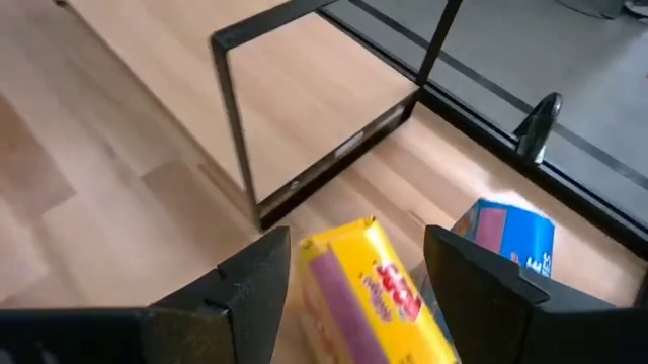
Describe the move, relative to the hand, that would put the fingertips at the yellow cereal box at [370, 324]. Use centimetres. 0.4 cm to the right; 3.4 cm down; 0.3 cm back
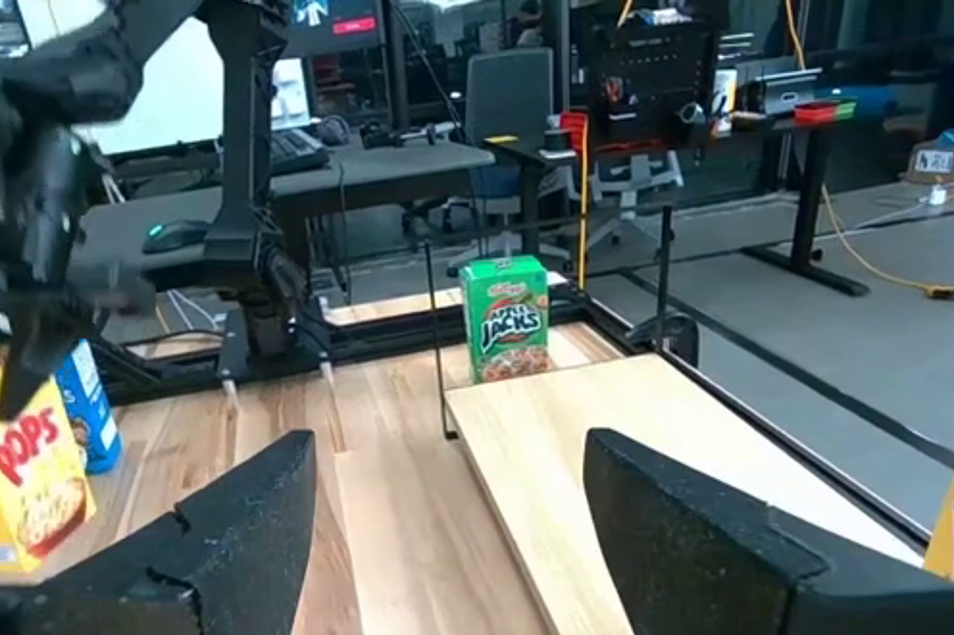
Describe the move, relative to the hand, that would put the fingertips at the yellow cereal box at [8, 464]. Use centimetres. 26.1 cm to the left; 15.5 cm down; 25.0 cm forward
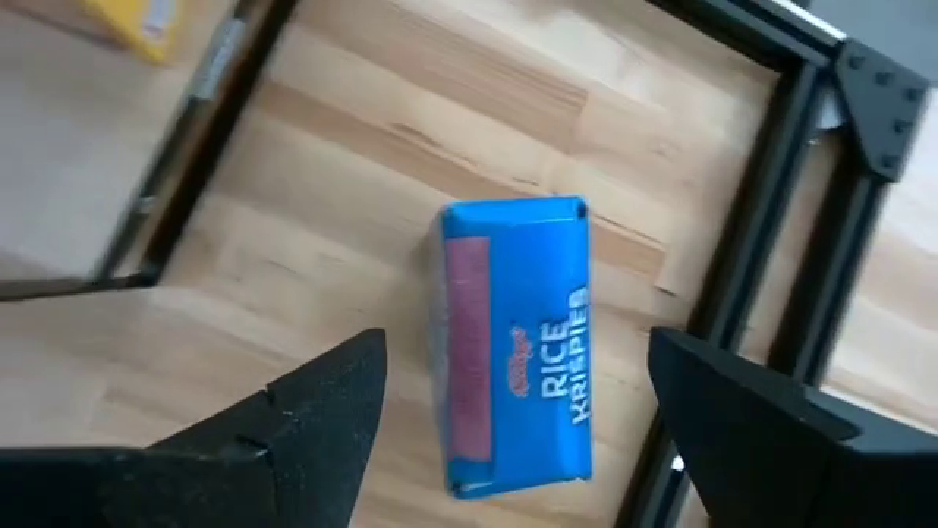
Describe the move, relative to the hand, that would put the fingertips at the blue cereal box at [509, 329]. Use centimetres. 0.3 cm to the left; 0.1 cm up; 0.7 cm forward
